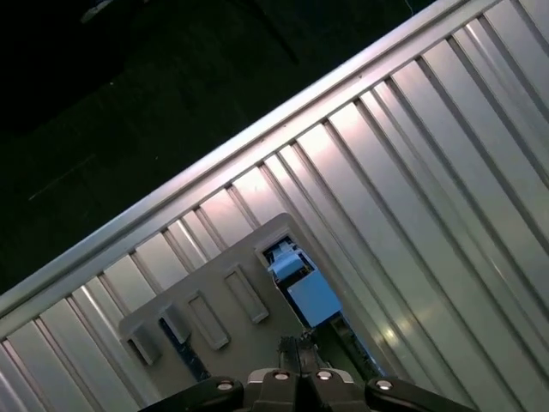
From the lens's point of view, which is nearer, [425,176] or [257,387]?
[257,387]

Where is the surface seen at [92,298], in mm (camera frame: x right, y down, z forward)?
(-184, 89, 343)

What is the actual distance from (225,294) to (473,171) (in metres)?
0.283

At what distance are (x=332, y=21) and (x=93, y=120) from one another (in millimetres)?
881

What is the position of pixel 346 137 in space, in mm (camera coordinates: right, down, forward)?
(75, -75, 349)

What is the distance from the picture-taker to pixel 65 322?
0.341m

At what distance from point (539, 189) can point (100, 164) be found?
1163 mm

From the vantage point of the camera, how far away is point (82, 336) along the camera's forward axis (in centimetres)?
34.1

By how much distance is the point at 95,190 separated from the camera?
1.130 meters

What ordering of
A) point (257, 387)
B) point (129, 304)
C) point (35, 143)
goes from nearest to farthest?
point (257, 387) < point (129, 304) < point (35, 143)

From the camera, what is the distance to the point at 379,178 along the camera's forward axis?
0.349m

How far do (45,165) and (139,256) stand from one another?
101.5cm

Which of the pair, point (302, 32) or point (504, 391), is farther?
point (302, 32)

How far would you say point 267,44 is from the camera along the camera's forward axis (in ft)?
3.768

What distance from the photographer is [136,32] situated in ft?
3.726

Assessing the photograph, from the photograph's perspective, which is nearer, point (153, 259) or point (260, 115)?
point (153, 259)

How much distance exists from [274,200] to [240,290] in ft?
0.312

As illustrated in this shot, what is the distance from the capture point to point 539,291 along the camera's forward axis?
13.75 inches

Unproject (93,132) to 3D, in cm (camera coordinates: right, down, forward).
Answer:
(-59.9, -26.1, 112.7)

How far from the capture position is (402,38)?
35.0 centimetres

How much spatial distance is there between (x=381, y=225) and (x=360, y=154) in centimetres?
7.5

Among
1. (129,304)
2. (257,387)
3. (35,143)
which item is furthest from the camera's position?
(35,143)

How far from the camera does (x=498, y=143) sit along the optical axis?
1.148 feet
